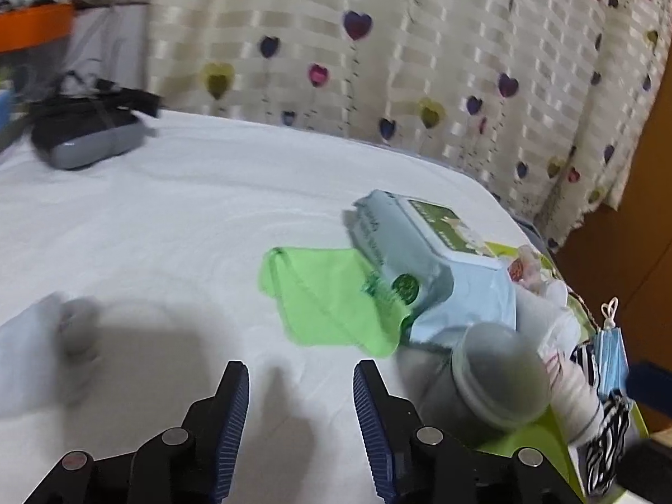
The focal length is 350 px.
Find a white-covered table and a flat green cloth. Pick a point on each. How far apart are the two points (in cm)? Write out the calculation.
White-covered table: pixel (132, 237), depth ≈ 25.6 cm
Flat green cloth: pixel (328, 293), depth ≈ 25.6 cm
Difference across the image ≈ 16.3 cm
Depth difference = 25.6 - 25.6 = 0.0 cm
Distance = √(difference across the image² + depth difference²) = √(16.3² + 0.0²) = 16.3 cm
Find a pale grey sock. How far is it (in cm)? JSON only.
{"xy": [32, 354], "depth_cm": 12.6}
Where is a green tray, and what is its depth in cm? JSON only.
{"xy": [552, 447], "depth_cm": 12.9}
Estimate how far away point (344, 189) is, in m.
0.39
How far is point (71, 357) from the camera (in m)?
0.15
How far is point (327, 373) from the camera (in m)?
0.21
